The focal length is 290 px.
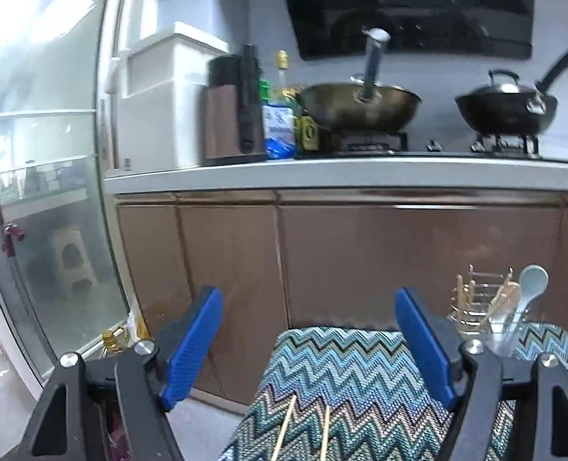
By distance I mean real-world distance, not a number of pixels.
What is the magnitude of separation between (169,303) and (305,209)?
20.02 inches

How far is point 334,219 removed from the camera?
0.514 meters

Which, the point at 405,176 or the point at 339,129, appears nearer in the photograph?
the point at 405,176

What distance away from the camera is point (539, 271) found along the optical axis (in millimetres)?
296

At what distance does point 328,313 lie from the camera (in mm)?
581

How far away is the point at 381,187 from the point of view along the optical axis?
0.466m

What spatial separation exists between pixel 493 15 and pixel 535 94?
44.0cm

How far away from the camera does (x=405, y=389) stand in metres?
0.376

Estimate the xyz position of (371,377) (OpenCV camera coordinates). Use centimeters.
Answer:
(14.1, 25.0, 42.0)

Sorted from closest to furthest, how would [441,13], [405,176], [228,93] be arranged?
[405,176], [228,93], [441,13]

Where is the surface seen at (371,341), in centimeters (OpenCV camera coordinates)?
(16.6, 22.0, 50.9)

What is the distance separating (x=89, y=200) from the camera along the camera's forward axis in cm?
86.1

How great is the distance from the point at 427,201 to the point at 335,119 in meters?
0.345

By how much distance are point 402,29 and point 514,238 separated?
0.784 m

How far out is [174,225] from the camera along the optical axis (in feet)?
2.188

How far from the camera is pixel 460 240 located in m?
0.438

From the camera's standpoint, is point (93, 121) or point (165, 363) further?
point (93, 121)

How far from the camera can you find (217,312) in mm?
116

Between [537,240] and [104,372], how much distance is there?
0.613 meters

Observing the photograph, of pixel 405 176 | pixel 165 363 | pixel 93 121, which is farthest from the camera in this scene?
pixel 93 121

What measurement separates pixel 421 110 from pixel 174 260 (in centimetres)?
94.5

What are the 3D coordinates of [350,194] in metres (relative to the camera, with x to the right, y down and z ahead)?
(0.115, -0.064, 0.488)

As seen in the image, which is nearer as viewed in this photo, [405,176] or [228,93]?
[405,176]
